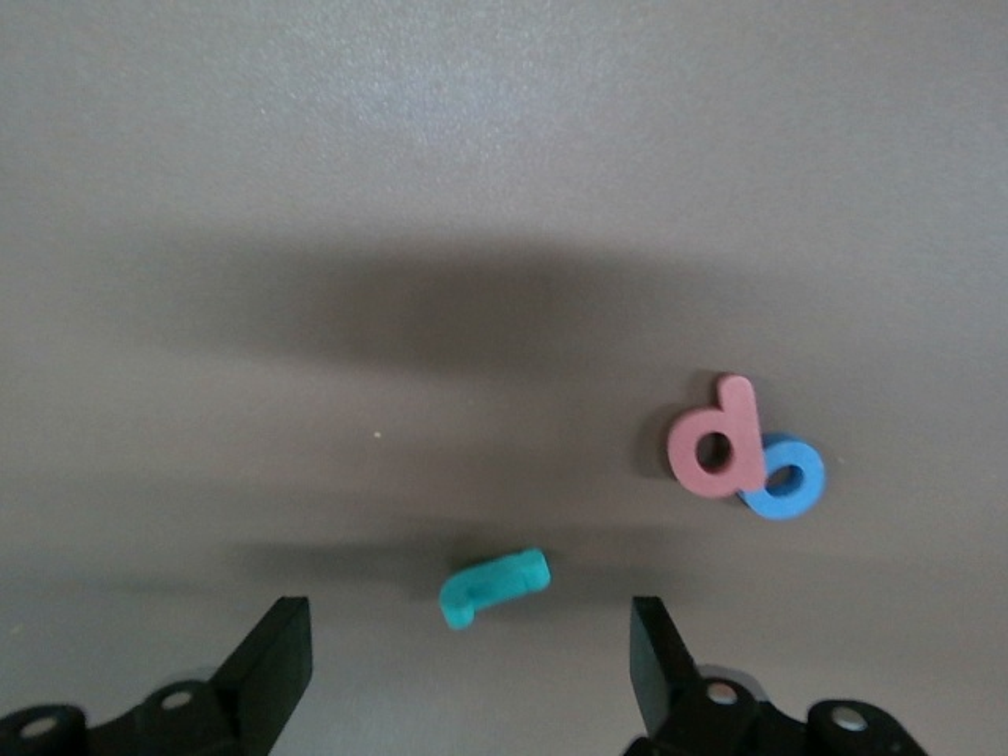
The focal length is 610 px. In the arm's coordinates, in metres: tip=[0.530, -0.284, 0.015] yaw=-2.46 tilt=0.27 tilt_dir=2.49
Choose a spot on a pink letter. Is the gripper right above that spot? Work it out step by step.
Pink letter: pixel (744, 473)
Where the gripper would land: (470, 585)
Offset right in the picture ≈ 0.077 m
Offset up in the picture ≈ 0.033 m
Picture right, in the arm's axes = (cos(yaw), sin(yaw)) = (cos(-2.46), sin(-2.46)) = (-0.777, -0.630)
Picture up, in the arm's axes = (-sin(yaw), cos(yaw)) = (0.630, -0.777)
Move = offset right · picture right + offset up · picture up = 0.077 · (-0.777, -0.630) + 0.033 · (0.630, -0.777) = (-0.039, -0.074) m
Target = tip + move = (0.530, -0.284) + (-0.039, -0.074) = (0.491, -0.358) m
Length of the move = √((-0.039)² + (-0.074)²) = 0.084 m
Lined up (within 0.02 m)? 0.084 ≥ 0.02, so no
